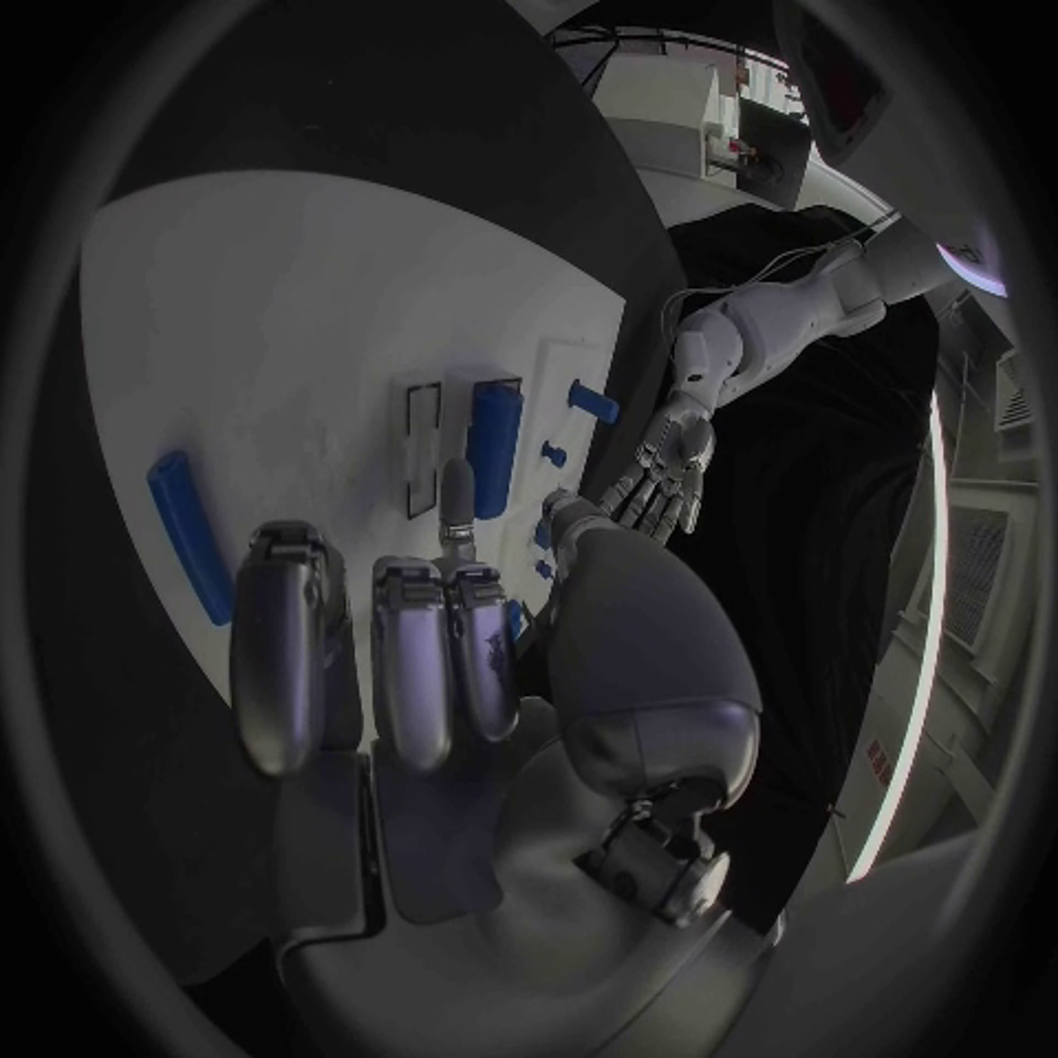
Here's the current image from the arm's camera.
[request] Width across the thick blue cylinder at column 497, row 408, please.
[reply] Approx. 27 millimeters
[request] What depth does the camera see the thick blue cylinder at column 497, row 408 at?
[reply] Approx. 156 millimeters
